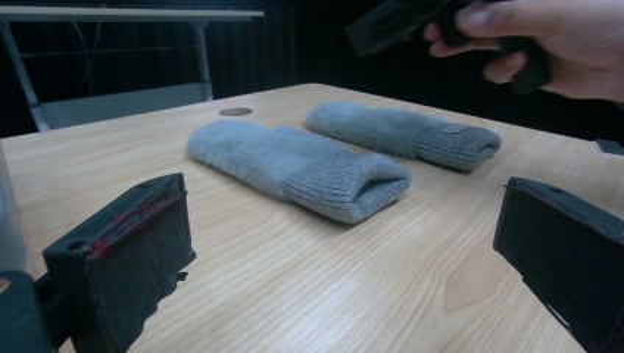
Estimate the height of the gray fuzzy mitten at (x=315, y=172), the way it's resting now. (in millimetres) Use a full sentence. As it sits, the gray fuzzy mitten at (x=315, y=172) is 40mm tall.
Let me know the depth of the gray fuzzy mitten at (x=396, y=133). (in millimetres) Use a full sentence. The z-distance from the camera to the gray fuzzy mitten at (x=396, y=133) is 338mm.
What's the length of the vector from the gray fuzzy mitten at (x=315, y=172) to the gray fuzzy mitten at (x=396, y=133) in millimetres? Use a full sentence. Going straight from the gray fuzzy mitten at (x=315, y=172) to the gray fuzzy mitten at (x=396, y=133) covers 142mm.
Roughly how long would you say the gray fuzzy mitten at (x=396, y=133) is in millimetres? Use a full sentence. At its longest, the gray fuzzy mitten at (x=396, y=133) measures roughly 210mm.
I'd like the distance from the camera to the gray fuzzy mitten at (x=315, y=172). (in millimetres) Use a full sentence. The distance from the camera to the gray fuzzy mitten at (x=315, y=172) is 234mm.
